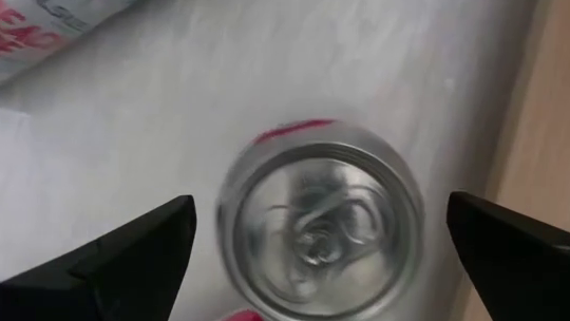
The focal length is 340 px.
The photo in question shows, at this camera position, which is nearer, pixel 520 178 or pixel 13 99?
pixel 520 178

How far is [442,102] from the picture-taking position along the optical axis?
0.201 m

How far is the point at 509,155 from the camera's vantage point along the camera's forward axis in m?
0.161

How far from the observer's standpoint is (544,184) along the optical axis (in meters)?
0.158

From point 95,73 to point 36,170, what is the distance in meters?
0.075

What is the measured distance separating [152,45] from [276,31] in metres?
0.076

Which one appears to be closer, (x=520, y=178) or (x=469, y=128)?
(x=520, y=178)

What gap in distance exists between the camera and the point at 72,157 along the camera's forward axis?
0.219 metres

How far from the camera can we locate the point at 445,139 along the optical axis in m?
0.203

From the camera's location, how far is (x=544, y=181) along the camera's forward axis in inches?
6.20

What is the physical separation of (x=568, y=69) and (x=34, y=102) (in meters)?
0.296

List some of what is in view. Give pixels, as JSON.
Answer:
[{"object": "upright can", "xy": [321, 234]}]

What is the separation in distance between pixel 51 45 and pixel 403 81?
0.646ft

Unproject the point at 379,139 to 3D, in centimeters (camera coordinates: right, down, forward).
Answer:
(5.7, -1.2, 20.5)

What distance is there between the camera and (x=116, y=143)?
0.216 m

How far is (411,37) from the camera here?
0.650 feet

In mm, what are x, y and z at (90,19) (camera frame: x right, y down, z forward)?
(-101, -73, 175)

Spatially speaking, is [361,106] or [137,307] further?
[361,106]
